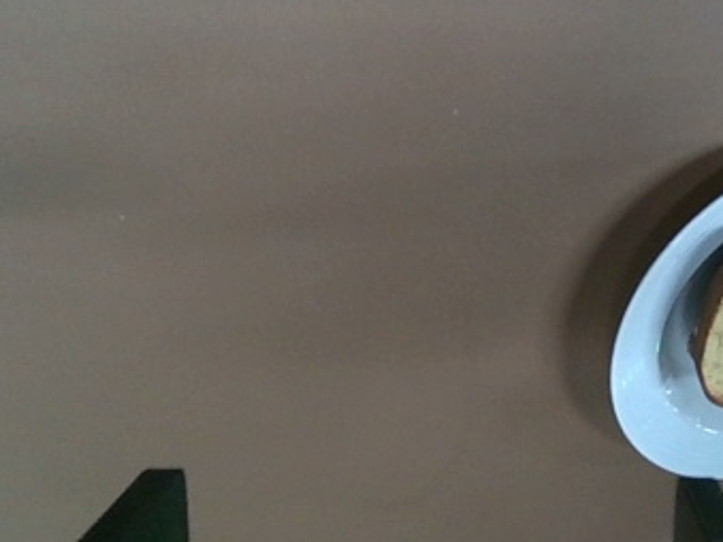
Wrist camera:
| Euclidean distance to the plate at (675, 423) from fingertips (centimeters) | 34.0 |
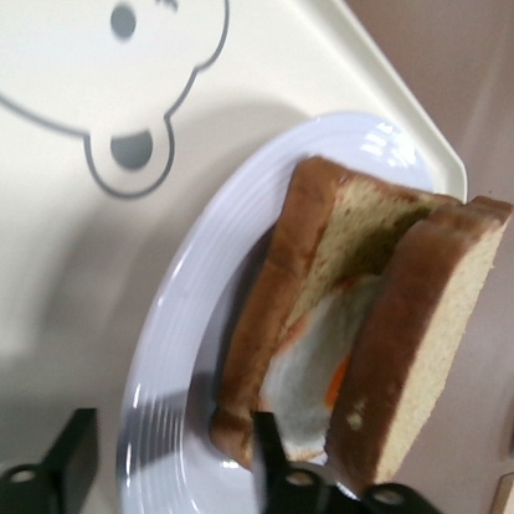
| Euclidean distance to the slice at (412, 330) from fingertips (centimeters) | 8.8 |
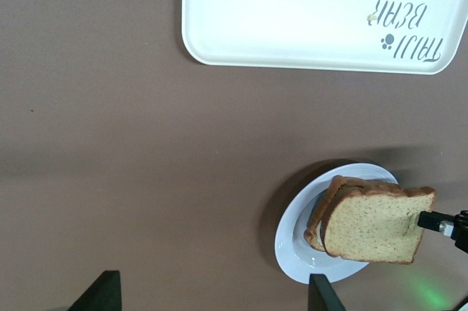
| Euclidean distance to the plate at (374, 20) from fingertips (centimeters) | 38.6 |
